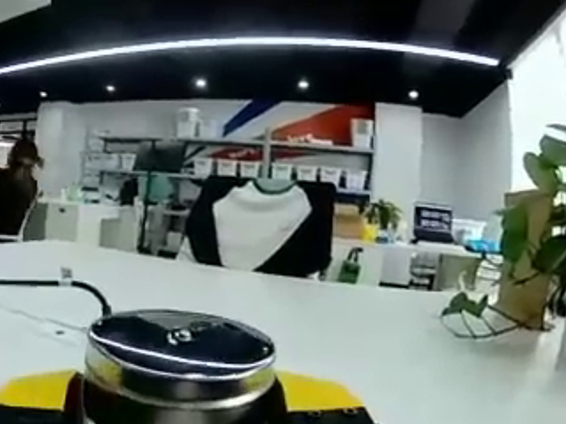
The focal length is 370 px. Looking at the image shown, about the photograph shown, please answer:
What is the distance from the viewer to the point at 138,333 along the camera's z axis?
0.311ft

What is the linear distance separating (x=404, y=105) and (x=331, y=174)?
1.452m

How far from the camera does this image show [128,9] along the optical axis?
10.496 feet

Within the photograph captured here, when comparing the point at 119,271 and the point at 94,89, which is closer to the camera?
the point at 119,271

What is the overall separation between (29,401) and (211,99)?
5.728 metres

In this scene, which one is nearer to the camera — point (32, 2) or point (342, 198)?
point (32, 2)

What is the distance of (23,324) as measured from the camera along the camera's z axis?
0.329 meters

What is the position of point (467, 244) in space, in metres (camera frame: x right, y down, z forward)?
(1.485, 0.249, 2.698)

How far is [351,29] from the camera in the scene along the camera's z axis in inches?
141.89

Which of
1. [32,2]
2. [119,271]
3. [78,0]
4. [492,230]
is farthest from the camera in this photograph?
[492,230]

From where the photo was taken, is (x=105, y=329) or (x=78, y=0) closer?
(x=105, y=329)

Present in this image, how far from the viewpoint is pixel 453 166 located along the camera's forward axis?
4.679 meters

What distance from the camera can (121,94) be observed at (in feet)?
16.702

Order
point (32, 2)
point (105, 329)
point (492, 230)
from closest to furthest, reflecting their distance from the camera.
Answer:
point (105, 329) < point (32, 2) < point (492, 230)

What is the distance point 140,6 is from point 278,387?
3984 millimetres

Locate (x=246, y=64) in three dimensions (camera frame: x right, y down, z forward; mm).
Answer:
(-397, -1915, 4609)

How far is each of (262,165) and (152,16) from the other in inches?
91.30

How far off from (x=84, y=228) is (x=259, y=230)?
8.463 feet

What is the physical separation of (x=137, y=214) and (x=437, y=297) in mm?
3790

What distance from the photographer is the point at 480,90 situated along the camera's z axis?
4.116 m

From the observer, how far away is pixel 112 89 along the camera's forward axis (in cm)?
496.5

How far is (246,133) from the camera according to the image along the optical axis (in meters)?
5.174

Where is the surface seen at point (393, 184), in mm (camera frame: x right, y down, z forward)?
(1441, -338, 4680)
